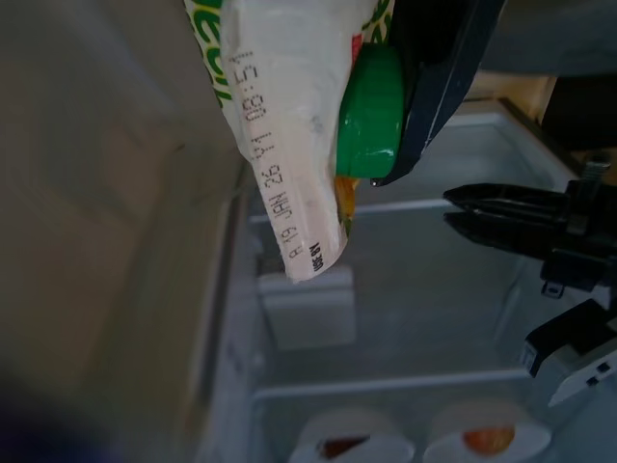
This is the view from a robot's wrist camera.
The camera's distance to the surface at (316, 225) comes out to 0.077 m.
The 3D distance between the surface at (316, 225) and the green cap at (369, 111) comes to 0.024 m.
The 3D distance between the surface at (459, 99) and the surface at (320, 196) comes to 0.031 m.
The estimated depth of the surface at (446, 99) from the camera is 0.071 m.
